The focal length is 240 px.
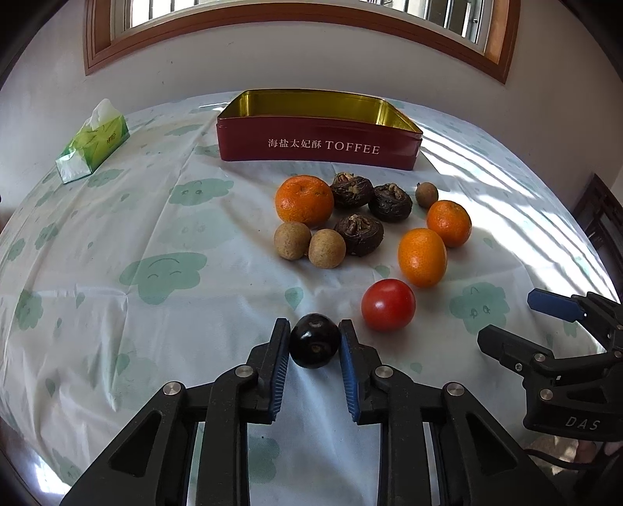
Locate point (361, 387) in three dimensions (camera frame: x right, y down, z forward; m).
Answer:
(0.015, 0.039, 0.068)

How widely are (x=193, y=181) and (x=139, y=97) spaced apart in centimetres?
70.4

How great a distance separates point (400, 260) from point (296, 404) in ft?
0.35

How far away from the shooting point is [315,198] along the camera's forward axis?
15.8cm

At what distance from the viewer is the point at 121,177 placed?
0.22 m

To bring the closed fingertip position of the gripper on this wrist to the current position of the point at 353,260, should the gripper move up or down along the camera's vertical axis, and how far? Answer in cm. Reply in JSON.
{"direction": "up", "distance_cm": 3.7}

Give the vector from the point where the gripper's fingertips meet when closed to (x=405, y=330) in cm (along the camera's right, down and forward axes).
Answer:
(5.6, 0.6, 0.3)

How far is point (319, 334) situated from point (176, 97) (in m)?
0.83

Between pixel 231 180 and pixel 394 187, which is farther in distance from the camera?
pixel 231 180

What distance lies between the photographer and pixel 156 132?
0.31 meters

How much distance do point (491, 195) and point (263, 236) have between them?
30.9 cm

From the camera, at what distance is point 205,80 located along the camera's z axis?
20.23 inches

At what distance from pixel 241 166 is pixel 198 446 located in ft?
0.81

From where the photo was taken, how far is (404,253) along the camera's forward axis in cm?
14.4

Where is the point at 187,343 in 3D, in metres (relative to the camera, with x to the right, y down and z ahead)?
(-0.071, 0.045, 0.117)

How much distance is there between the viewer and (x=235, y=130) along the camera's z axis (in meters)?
0.21

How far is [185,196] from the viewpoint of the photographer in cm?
19.7

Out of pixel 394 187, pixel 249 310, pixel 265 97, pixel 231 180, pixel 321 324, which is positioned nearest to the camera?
pixel 321 324

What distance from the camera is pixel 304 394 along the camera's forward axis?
10.7cm

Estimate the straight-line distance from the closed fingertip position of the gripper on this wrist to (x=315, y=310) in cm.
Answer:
1.0

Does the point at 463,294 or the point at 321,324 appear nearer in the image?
the point at 321,324

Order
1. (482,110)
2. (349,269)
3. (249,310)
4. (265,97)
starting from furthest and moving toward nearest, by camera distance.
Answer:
(482,110)
(265,97)
(349,269)
(249,310)

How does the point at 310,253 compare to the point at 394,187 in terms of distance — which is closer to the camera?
the point at 310,253

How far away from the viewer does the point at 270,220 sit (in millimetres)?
183

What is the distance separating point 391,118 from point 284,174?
0.22 meters

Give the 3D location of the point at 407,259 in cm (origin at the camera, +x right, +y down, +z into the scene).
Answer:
(5.9, -0.2, 14.1)

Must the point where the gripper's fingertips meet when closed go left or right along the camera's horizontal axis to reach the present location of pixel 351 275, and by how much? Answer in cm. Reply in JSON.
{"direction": "right", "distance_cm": 2.5}
